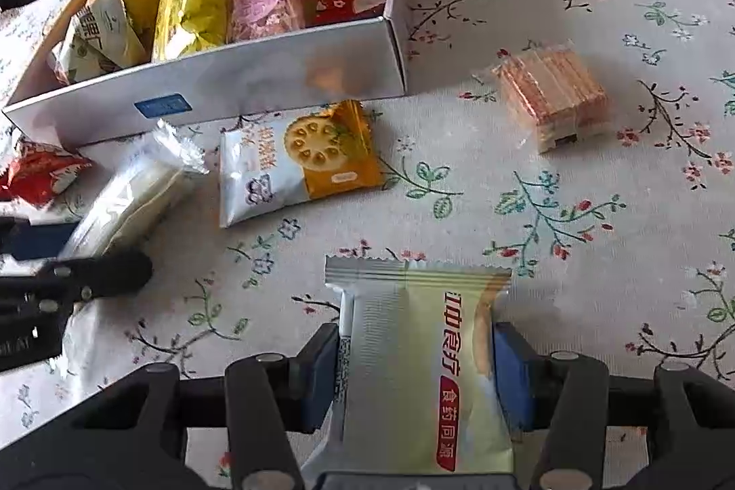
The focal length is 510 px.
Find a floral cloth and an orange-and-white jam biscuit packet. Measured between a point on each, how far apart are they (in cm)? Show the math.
Floral cloth: at (730, 230), depth: about 17.2 cm
Orange-and-white jam biscuit packet: at (278, 163), depth: about 20.5 cm
Difference across the image: about 18.4 cm
Depth difference = 20.5 - 17.2 = 3.3 cm
Distance = sqrt(difference across the image^2 + depth difference^2) = sqrt(18.4^2 + 3.3^2) = 18.7 cm
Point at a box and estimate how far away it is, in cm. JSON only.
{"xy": [353, 59], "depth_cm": 20.8}
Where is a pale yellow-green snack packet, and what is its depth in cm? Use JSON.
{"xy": [414, 402], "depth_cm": 12.1}
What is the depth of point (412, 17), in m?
0.259
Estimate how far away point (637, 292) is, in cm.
16.8
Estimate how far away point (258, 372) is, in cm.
8.9
